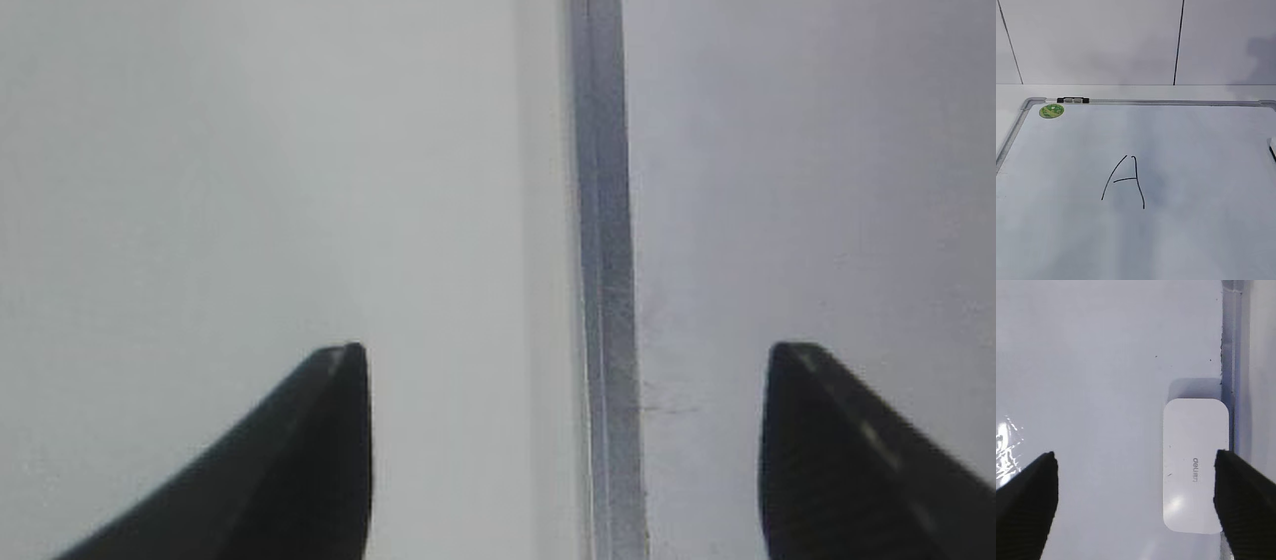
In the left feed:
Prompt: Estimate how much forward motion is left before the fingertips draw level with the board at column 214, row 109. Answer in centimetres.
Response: About 17.8 centimetres along the axis.

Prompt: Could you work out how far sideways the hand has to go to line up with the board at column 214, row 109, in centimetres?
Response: Probably 10.5 centimetres to the left.

